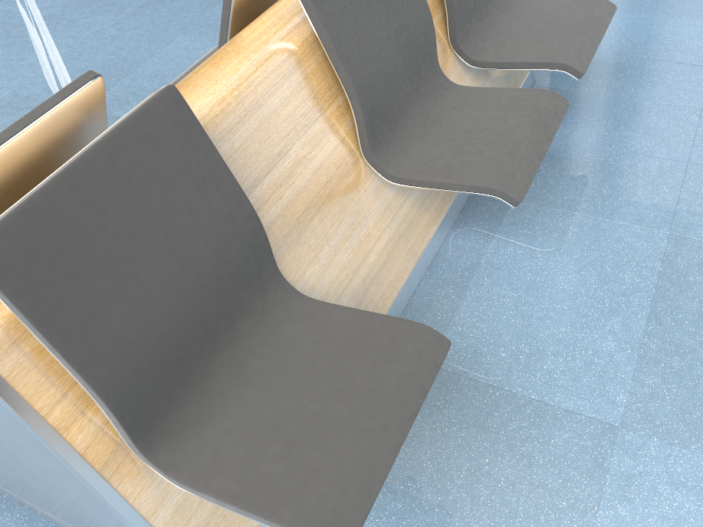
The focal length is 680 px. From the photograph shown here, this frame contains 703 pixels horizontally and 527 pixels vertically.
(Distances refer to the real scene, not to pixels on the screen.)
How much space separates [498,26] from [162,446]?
5.98 feet

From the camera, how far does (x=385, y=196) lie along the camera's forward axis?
1922 mm

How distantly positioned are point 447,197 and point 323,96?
664 mm

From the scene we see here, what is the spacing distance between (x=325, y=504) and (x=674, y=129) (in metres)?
2.00

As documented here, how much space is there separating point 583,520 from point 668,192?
1.20 metres

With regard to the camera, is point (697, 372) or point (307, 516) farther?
point (697, 372)

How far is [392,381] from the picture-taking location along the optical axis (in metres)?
1.31

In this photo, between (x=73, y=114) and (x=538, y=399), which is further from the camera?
(x=538, y=399)

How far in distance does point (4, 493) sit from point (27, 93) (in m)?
2.17

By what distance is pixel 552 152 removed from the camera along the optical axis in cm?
245

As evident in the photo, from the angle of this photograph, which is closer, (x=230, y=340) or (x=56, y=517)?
(x=230, y=340)

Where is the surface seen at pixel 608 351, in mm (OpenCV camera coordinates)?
(679, 234, 1805)

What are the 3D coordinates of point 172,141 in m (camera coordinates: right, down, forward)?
(-0.33, -0.23, 1.25)

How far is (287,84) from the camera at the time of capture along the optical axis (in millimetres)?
1598

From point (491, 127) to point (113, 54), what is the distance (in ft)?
7.55

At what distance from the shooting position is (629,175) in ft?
7.58

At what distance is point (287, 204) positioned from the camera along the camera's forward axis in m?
1.60

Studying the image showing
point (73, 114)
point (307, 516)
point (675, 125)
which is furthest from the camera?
point (675, 125)

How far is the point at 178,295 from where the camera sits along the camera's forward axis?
1.25 meters

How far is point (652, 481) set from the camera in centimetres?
154

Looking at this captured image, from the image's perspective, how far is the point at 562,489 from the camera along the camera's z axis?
155cm

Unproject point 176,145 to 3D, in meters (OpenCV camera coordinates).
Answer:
(-0.32, -0.22, 1.26)

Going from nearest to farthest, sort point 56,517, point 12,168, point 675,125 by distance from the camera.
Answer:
point 12,168 → point 56,517 → point 675,125
